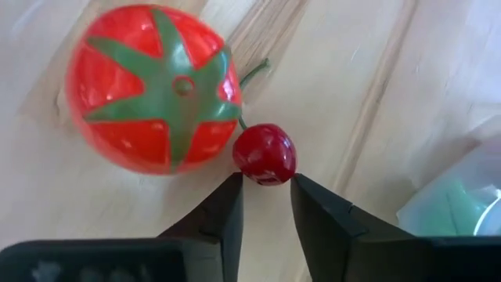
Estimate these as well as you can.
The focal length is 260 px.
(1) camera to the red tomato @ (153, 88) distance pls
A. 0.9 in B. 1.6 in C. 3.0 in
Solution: C
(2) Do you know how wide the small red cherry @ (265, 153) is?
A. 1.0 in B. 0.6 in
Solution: A
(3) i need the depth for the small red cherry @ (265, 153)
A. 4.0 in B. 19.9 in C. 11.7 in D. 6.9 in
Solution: A
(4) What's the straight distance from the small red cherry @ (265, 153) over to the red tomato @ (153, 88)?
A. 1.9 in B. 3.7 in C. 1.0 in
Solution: A
